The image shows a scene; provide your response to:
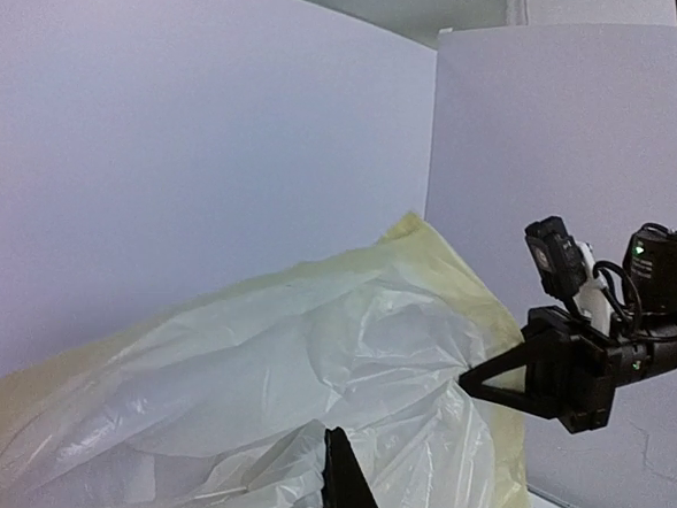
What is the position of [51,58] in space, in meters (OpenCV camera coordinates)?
(-0.337, -0.229, 0.332)

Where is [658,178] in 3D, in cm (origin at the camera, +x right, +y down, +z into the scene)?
(55.1, -12.4, 50.9)

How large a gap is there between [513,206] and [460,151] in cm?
17.3

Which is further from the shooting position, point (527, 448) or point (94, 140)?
point (527, 448)

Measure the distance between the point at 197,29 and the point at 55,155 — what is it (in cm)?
25.3

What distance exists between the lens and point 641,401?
0.555 meters

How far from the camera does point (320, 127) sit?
2.084 feet

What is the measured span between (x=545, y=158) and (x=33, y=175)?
32.50 inches

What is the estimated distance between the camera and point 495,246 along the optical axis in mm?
777

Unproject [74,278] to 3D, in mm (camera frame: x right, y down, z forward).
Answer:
(-334, 34, 417)

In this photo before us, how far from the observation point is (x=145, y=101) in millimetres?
432

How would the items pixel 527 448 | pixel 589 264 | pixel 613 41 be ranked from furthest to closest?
pixel 527 448 → pixel 613 41 → pixel 589 264

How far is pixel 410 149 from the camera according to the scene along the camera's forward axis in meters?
0.812

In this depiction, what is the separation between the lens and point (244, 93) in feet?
1.725

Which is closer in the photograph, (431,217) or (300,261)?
(300,261)

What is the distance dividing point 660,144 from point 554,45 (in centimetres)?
28.0

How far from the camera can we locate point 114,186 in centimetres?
43.1

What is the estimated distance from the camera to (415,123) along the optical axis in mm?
805

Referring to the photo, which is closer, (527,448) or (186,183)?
(186,183)

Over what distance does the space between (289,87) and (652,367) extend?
588 mm

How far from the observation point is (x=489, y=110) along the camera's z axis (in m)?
0.746

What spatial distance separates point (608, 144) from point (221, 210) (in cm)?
67.1

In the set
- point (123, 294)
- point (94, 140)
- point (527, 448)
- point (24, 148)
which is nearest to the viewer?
point (24, 148)
